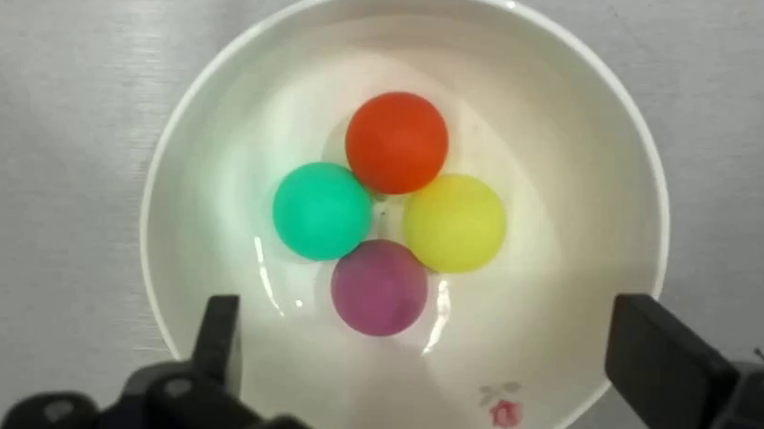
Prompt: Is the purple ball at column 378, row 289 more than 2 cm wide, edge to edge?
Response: Yes

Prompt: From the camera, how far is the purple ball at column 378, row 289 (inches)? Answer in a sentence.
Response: The distance from the camera to the purple ball at column 378, row 289 is 10.6 in.

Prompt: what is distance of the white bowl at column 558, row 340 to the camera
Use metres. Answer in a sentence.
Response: In camera coordinates, the white bowl at column 558, row 340 has a depth of 0.250 m.

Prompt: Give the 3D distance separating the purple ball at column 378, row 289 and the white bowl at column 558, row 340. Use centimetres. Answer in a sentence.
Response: The 3D distance between the purple ball at column 378, row 289 and the white bowl at column 558, row 340 comes to 6.8 cm.

